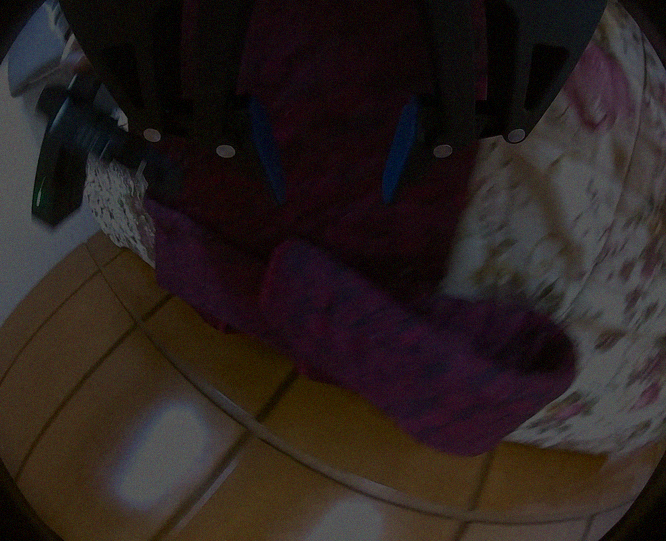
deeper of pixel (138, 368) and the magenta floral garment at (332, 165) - pixel (138, 368)
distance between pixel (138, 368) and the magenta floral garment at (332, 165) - 55.0 centimeters
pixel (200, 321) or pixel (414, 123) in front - pixel (414, 123)
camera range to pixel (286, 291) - 19.0 centimeters
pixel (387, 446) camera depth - 32.2 centimeters
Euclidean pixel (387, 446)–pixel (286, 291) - 31.8 centimeters
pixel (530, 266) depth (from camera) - 13.6 centimeters
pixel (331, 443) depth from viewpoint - 32.8 centimeters
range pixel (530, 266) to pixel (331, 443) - 36.3 centimeters
